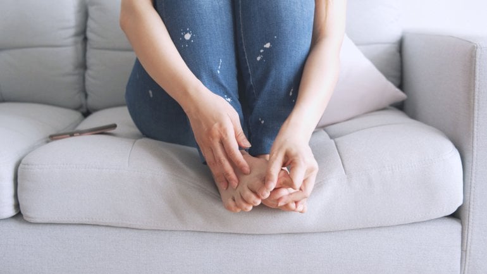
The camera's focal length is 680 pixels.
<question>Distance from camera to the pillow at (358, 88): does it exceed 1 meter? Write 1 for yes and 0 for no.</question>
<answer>1</answer>
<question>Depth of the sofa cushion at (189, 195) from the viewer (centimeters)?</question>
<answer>123.4 centimeters</answer>
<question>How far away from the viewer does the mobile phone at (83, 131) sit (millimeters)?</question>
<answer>1417 millimeters</answer>
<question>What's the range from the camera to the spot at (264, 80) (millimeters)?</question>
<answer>1234 millimeters</answer>
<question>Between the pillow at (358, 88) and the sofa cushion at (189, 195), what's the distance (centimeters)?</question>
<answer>55.2 centimeters</answer>
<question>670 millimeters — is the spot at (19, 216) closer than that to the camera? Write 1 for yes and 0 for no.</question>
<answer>0</answer>
